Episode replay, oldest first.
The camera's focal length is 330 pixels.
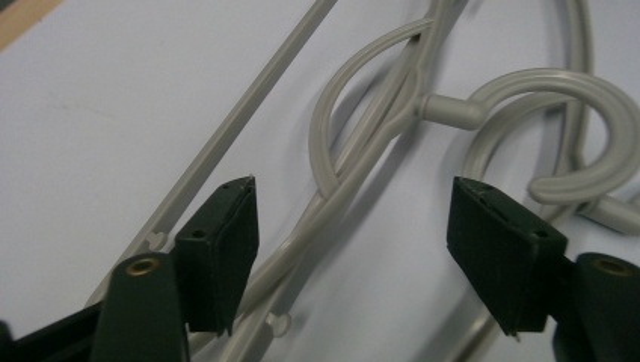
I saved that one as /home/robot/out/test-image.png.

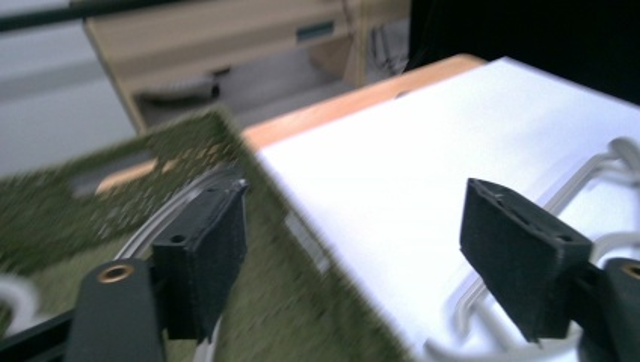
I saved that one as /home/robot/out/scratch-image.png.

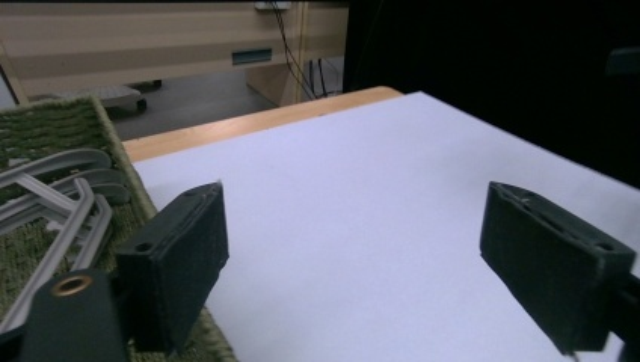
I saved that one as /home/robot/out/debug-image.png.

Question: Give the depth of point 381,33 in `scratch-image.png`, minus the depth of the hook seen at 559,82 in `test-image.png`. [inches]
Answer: 64.6 inches.

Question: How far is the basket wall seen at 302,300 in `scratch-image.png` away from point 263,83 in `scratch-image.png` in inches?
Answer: 70.4 inches.

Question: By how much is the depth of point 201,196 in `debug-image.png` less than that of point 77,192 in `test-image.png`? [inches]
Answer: 4.2 inches.

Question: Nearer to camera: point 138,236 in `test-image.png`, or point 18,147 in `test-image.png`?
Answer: Point 138,236 in `test-image.png`.

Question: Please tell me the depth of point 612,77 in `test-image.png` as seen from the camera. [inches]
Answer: 7.0 inches.

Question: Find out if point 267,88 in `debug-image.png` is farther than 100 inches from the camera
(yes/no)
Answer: No.

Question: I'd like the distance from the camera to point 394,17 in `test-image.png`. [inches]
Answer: 8.7 inches.

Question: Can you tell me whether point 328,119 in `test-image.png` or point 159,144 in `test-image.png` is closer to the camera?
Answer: Point 328,119 in `test-image.png`.

